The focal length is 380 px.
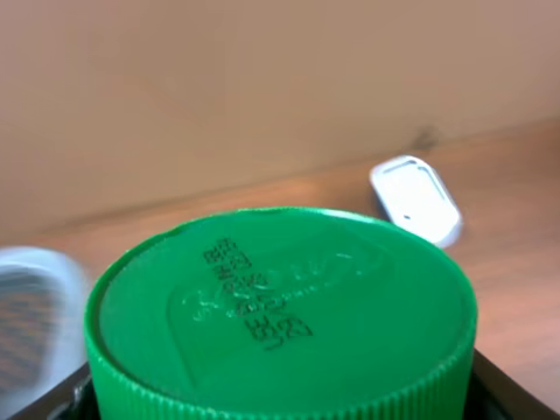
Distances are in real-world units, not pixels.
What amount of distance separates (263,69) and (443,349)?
483mm

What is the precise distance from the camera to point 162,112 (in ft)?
1.718

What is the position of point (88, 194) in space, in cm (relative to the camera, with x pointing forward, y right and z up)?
(62.1, -31.1, 2.5)

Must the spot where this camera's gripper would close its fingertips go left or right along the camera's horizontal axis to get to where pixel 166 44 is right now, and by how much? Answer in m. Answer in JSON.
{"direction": "left", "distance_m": 0.135}

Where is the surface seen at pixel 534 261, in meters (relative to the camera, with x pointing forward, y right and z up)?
(0.556, 0.385, -0.078)

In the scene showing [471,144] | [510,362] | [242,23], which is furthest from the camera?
[471,144]

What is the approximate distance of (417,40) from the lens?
50.8cm

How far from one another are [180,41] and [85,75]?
122 mm

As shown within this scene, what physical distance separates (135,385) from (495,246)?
0.630m

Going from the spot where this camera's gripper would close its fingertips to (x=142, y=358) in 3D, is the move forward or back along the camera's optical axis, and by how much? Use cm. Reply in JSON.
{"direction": "back", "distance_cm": 2.9}

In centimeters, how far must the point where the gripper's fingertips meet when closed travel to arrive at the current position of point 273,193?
59.2

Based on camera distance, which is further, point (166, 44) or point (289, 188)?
point (289, 188)

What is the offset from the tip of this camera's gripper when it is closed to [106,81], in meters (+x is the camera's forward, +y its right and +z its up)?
(0.375, -0.215, 0.193)

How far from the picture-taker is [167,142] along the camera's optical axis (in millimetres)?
567

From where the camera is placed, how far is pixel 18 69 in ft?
1.436

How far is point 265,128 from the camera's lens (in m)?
0.584

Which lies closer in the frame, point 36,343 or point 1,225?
point 36,343

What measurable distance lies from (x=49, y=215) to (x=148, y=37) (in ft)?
1.234

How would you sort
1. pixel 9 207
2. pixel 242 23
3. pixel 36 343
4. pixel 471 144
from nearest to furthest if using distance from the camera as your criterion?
1. pixel 242 23
2. pixel 36 343
3. pixel 9 207
4. pixel 471 144

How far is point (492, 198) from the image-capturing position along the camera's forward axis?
0.629 m

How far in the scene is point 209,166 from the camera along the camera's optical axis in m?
0.627

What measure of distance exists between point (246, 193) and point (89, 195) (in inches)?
10.22

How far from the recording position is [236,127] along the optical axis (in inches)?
22.45

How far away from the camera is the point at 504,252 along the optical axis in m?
0.570

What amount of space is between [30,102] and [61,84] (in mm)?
48

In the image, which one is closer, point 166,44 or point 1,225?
point 166,44

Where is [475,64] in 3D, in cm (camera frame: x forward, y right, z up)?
(56.1, 29.6, 22.0)
